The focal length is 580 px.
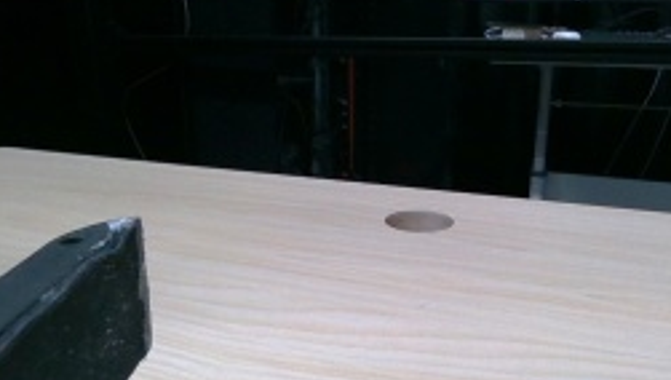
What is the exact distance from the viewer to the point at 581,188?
1593mm

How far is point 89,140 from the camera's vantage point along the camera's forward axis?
1.106m

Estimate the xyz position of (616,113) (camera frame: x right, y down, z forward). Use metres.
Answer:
(0.799, -0.217, 1.608)

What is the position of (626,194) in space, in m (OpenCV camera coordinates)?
(0.803, 0.011, 1.556)

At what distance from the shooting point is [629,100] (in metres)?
1.586

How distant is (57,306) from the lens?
7.0 cm

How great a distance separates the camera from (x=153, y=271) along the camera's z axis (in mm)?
346

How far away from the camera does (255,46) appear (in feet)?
3.345

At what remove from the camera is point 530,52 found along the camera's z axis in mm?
821

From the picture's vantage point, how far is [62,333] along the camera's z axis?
0.071m

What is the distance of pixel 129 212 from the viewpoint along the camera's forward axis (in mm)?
455

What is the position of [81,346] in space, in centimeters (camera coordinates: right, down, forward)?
(-3.2, 2.0, 7.5)
